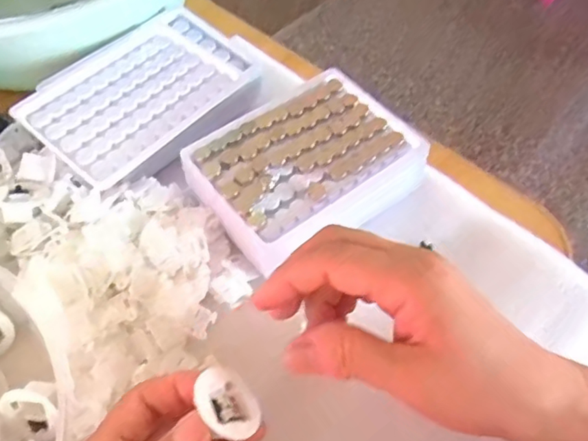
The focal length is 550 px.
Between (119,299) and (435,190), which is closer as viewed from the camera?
(119,299)

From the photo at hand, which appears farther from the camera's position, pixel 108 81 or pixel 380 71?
pixel 380 71

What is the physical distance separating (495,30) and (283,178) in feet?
4.712

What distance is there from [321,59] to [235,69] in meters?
1.282

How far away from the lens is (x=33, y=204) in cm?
33.7

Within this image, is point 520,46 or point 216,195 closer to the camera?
point 216,195

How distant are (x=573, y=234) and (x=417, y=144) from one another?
107.5 cm

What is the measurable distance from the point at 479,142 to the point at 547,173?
19.6 cm

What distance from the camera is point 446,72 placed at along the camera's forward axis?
4.747ft

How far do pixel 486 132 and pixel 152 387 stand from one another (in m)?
1.331

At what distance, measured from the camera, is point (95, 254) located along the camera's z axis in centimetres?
31.7

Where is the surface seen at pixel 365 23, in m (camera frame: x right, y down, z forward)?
(0.214, -0.595, 1.660)

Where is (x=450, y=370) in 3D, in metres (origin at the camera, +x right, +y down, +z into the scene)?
(0.062, 0.059, 0.218)

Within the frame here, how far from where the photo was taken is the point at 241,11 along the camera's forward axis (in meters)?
1.898

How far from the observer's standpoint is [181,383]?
9.94 inches

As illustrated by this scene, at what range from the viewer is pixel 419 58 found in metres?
1.577

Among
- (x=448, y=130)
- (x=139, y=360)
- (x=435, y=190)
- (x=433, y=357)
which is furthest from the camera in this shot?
(x=448, y=130)

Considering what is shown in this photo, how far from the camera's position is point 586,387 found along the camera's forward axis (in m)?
0.229

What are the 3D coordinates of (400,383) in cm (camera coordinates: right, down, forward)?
(4.3, 6.6, 22.2)

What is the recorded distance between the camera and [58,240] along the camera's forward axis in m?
0.325

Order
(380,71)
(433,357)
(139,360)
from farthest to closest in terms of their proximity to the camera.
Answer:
1. (380,71)
2. (139,360)
3. (433,357)

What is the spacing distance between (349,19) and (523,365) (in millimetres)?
1600

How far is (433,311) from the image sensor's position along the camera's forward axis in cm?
21.9
